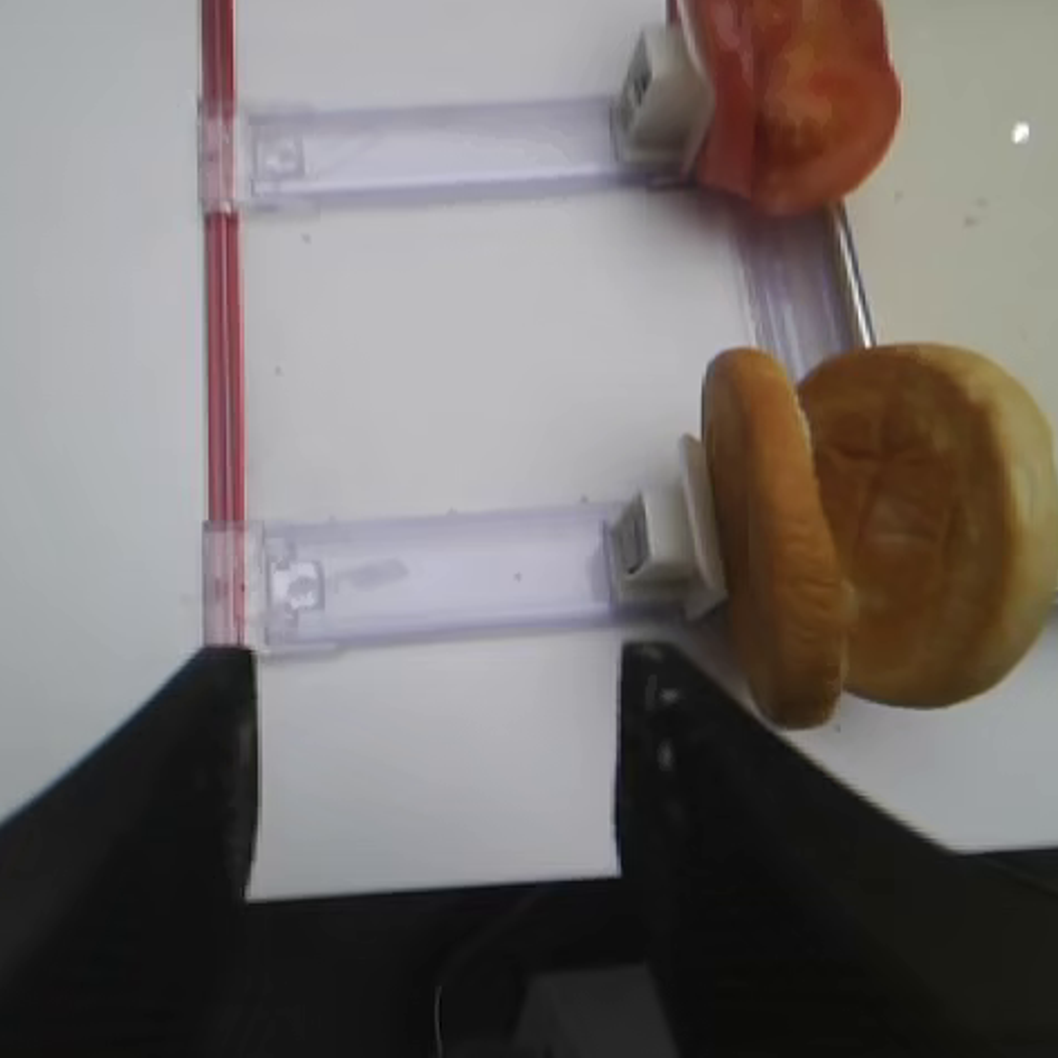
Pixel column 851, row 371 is 5.3 centimetres above the work surface.
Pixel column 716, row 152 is 3.2 centimetres above the work surface.
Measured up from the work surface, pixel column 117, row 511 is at 0.0 centimetres.
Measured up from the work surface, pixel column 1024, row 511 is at 8.5 centimetres.
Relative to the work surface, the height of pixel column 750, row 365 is 8.3 centimetres.
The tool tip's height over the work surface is 18.0 centimetres.
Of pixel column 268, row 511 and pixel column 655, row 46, pixel column 655, row 46 is higher.
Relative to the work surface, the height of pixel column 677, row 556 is 4.6 centimetres.
